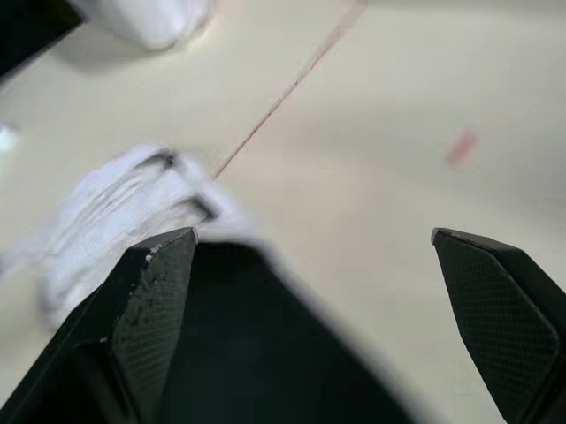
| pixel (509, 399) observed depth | 68mm |
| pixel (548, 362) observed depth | 58mm |
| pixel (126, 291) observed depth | 63mm |
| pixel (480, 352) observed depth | 79mm |
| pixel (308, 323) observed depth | 173mm |
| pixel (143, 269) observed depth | 68mm |
